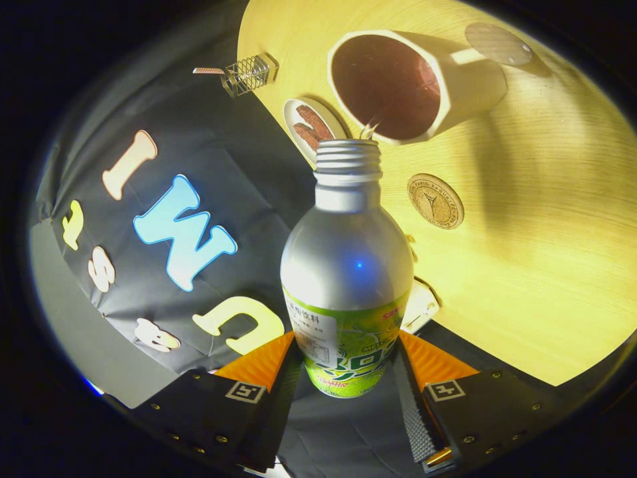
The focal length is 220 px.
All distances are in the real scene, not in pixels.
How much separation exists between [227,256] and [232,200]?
0.201 meters

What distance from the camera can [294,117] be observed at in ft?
1.261

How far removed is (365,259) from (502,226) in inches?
8.74

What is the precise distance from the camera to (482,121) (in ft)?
0.399

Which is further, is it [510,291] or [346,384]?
[510,291]

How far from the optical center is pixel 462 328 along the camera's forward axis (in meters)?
0.417

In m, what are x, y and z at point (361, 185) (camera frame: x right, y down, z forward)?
(0.016, -0.023, 0.079)

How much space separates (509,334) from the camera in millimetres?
259

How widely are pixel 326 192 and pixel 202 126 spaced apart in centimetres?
73.9

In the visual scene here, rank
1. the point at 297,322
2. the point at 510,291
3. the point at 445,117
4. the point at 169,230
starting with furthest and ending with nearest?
the point at 169,230
the point at 510,291
the point at 297,322
the point at 445,117

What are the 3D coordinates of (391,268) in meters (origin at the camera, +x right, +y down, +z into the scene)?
(0.028, 0.013, 0.080)

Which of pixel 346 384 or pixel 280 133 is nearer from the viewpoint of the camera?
pixel 346 384

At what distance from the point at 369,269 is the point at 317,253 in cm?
2.1

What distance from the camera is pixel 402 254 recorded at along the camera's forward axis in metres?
0.085

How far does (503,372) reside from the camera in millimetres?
51

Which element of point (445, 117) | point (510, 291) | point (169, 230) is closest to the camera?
point (445, 117)

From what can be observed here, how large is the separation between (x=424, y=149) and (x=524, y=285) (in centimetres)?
24.9

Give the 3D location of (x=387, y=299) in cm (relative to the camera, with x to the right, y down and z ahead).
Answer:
(2.7, 2.8, 8.1)

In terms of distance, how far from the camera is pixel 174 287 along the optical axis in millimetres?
640

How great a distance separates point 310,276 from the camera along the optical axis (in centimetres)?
8.1

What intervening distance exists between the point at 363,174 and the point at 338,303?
5.7 centimetres

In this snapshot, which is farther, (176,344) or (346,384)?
(176,344)

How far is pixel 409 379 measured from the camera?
0.242 feet
